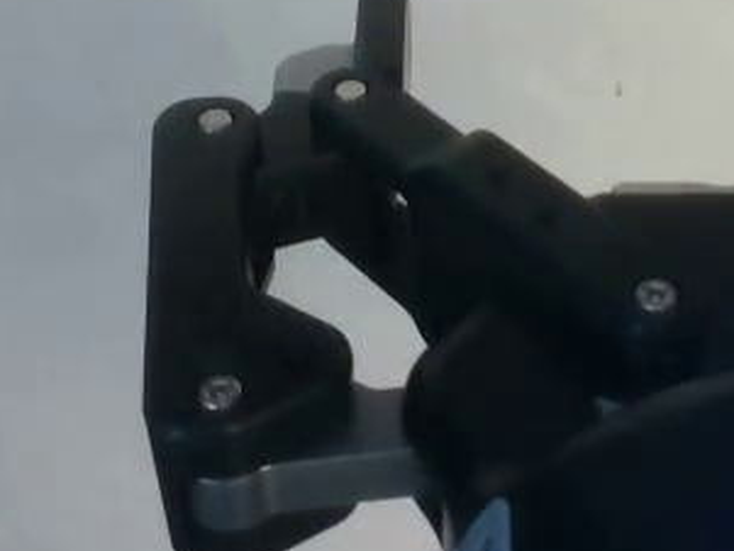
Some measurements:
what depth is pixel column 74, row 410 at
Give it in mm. Looks like 570 mm.
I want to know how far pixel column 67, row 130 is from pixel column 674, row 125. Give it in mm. 195 mm
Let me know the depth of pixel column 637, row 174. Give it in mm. It's about 491 mm away.
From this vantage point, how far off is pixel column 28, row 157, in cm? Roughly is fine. 49 cm, roughly.
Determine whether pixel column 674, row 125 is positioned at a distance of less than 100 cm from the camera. yes
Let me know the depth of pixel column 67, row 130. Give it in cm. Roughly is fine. It's about 48 cm away.
